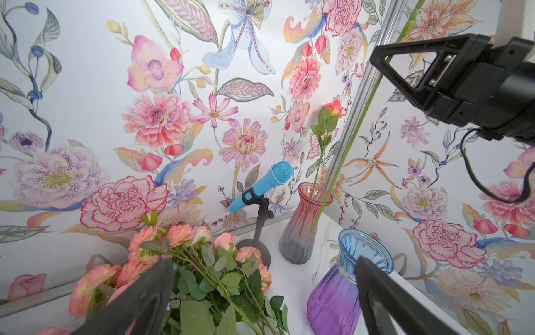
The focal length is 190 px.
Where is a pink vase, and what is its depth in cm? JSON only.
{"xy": [296, 243], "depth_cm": 53.9}
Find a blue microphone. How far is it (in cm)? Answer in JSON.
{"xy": [279, 173], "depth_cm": 41.5}
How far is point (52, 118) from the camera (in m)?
0.293
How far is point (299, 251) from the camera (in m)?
0.547
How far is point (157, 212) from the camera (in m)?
0.457
